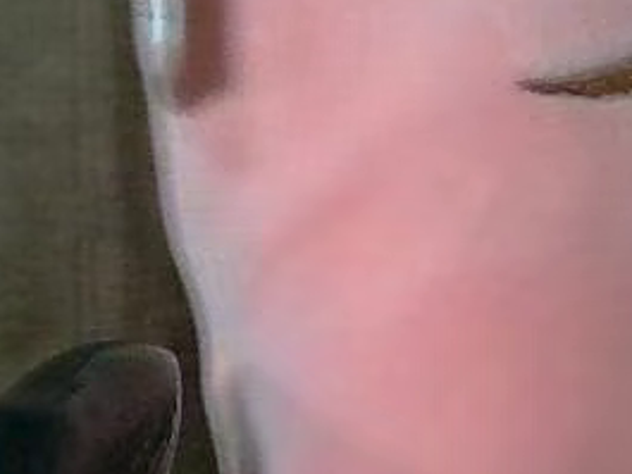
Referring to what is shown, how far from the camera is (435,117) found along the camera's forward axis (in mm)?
108

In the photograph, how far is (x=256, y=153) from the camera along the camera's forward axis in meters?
0.122

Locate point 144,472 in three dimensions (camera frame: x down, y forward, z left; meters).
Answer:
(0.023, 0.096, 0.016)

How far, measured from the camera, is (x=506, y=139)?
10.2 centimetres

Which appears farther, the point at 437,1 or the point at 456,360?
the point at 437,1

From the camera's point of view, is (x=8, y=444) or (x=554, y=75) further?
(x=554, y=75)

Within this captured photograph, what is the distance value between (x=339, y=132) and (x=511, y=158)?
23mm

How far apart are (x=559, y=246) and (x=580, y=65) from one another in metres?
0.025

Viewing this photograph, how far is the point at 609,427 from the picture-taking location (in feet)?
0.278

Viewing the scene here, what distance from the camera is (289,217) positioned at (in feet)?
0.371

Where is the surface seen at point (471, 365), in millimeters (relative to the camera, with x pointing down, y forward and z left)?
(12, 91, -15)

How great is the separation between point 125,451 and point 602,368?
44mm

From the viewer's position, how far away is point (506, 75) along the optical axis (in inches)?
4.24

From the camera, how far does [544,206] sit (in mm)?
96

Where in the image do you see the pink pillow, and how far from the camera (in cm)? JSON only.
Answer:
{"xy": [559, 313], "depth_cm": 9.0}

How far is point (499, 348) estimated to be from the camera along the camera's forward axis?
90 millimetres

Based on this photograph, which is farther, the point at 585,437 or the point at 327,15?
the point at 327,15
